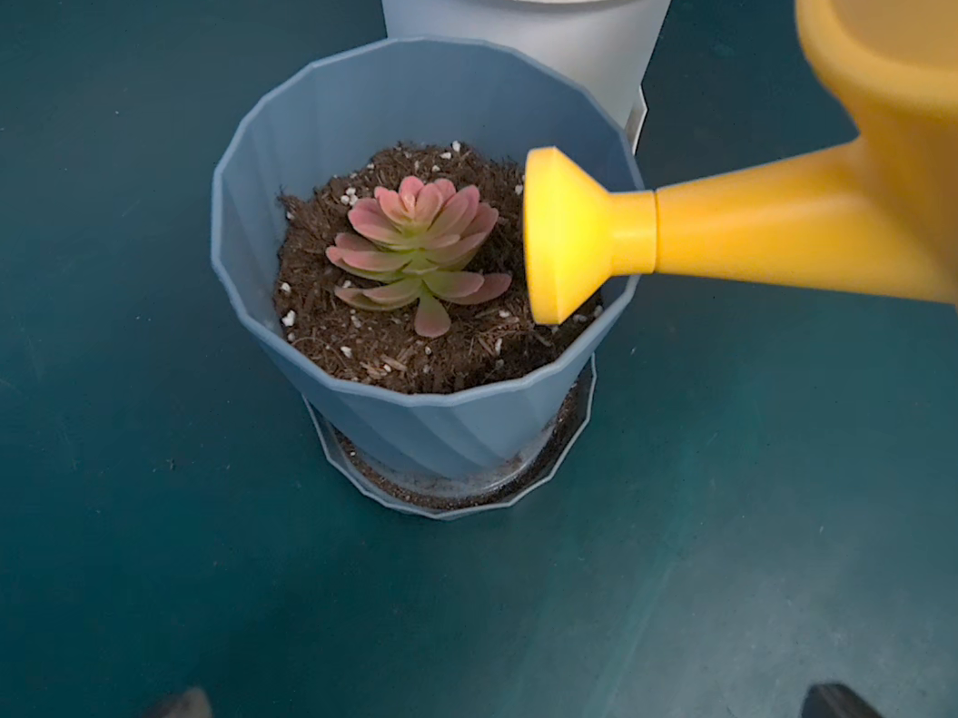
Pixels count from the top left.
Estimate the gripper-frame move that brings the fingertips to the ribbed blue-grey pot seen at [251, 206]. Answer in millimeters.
88 millimeters left; 34 millimeters up; 143 millimeters forward
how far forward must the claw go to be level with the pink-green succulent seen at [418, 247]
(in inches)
~5.5 inches
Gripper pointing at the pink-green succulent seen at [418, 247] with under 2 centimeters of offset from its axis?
nope
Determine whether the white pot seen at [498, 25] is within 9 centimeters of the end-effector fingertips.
nope
